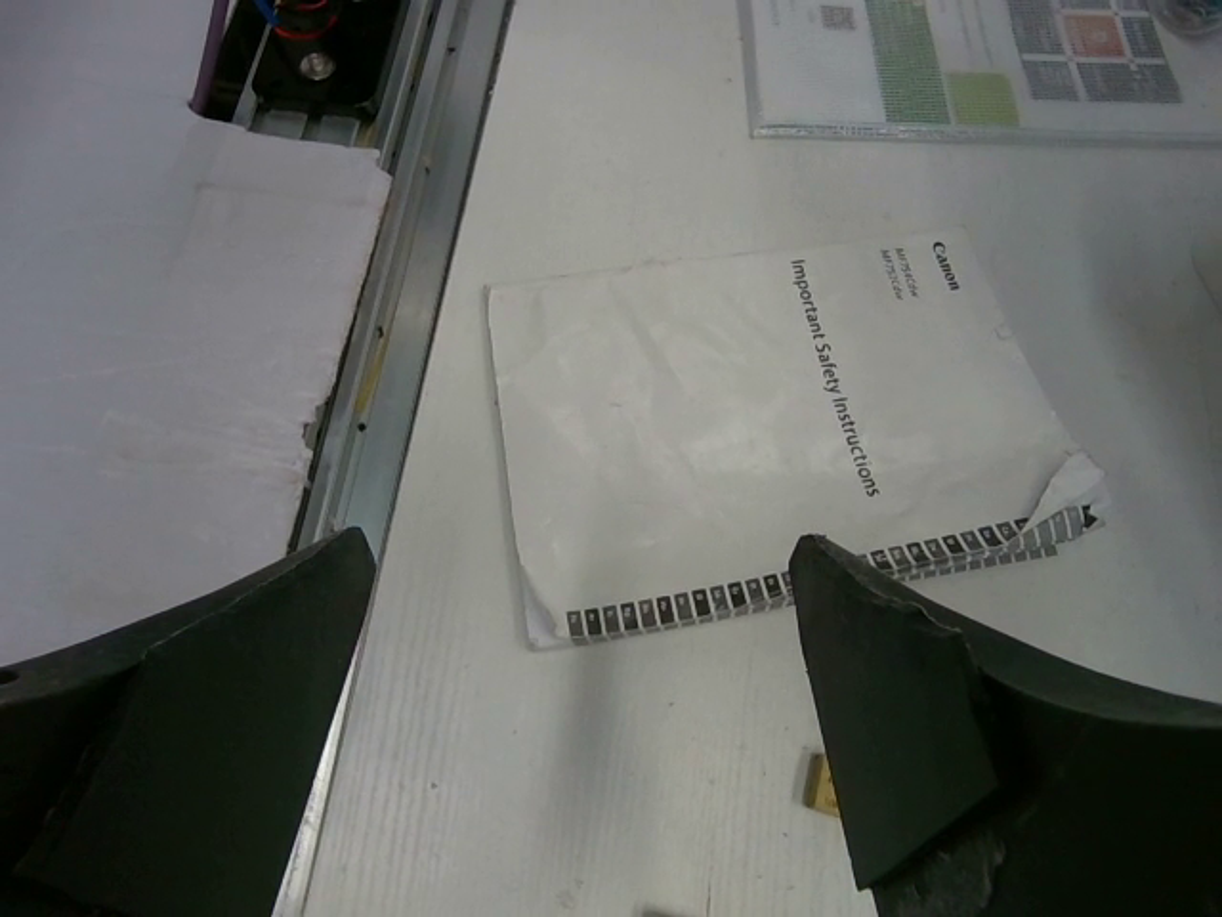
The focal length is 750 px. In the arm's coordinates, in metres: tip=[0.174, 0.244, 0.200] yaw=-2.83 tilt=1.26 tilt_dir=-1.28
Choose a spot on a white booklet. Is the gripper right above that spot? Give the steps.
White booklet: pixel (707, 411)
Spot straight below the gripper: (567, 665)
Error right in the picture ~ 0.063 m
Error up in the picture ~ 0.116 m
Picture right, in the arm's axes = (cos(yaw), sin(yaw)) = (cos(-2.83), sin(-2.83)) = (-0.952, -0.307)
Picture up, in the arm's axes = (-sin(yaw), cos(yaw)) = (0.307, -0.952)
Move = error right * picture right + error up * picture up = 0.063 * (-0.952, -0.307) + 0.116 * (0.307, -0.952) = (-0.024, -0.130) m
Goal = tip + move = (0.174, 0.244) + (-0.024, -0.130) = (0.150, 0.114) m
Length of the move = sqrt((-0.024)**2 + (-0.130)**2) = 0.132 m
Lined up (within 0.02 m)? 0.132 >= 0.02, so no
